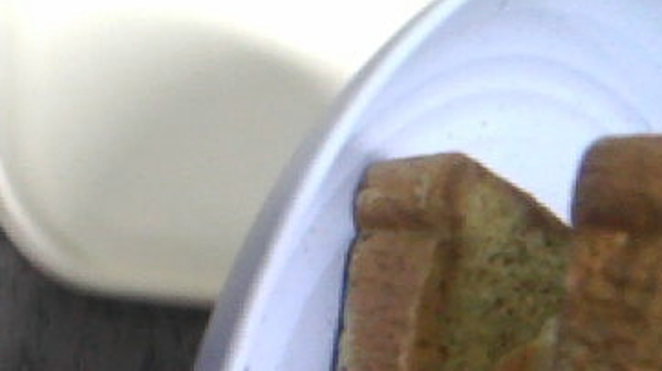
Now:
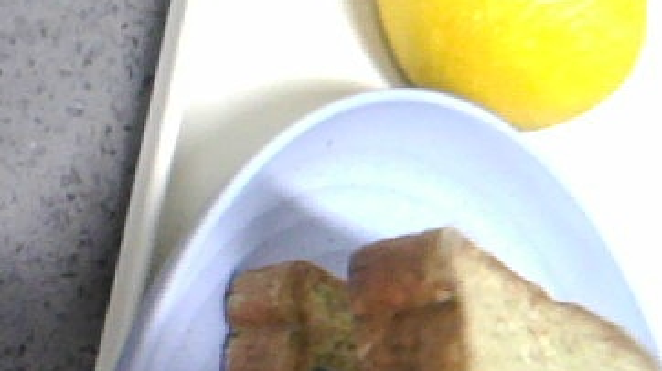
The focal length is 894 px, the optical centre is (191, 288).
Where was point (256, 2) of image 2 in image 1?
out of view
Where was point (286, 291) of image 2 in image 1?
moved
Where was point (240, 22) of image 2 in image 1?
out of view
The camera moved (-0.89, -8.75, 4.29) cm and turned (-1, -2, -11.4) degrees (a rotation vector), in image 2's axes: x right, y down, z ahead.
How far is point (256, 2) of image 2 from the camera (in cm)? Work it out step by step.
In image 1: out of view, so can't triangulate
Depth by eye: about 20.7 cm
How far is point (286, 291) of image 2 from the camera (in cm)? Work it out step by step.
In image 1: it moved, so can't triangulate
Depth by eye: about 16.9 cm
